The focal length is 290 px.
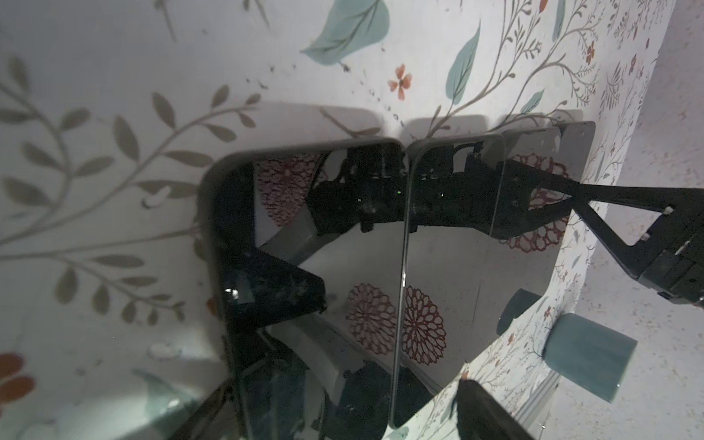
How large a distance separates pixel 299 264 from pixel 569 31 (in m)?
0.22

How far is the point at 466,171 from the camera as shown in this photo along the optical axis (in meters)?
0.13

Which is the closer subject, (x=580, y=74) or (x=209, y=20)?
(x=209, y=20)

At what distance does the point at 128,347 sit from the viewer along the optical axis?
0.238 ft

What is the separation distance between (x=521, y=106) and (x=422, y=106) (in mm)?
89

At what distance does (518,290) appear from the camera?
8.75 inches

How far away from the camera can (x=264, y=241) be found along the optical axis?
0.252 feet

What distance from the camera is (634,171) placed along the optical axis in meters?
0.41

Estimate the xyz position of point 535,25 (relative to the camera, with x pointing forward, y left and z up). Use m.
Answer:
(0.157, -0.097, 0.096)

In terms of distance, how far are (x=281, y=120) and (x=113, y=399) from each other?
8.2cm

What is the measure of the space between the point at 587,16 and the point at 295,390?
0.27 m

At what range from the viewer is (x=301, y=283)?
8.7 centimetres

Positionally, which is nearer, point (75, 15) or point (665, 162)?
point (75, 15)

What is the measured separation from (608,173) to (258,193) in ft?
1.40

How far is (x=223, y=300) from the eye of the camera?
0.244 feet

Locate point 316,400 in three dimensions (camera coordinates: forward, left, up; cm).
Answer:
(10.6, 1.3, -6.3)

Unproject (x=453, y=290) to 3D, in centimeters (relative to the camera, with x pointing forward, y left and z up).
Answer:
(15.4, -5.4, -3.5)

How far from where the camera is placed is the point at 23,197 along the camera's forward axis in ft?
0.18

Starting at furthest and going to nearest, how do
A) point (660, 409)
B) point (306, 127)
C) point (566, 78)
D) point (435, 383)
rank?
point (660, 409) → point (566, 78) → point (435, 383) → point (306, 127)

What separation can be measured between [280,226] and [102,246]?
0.04m

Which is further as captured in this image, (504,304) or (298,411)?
(504,304)

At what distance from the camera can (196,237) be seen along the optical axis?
0.08 meters

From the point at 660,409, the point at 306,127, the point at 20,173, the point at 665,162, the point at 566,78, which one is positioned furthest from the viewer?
the point at 660,409
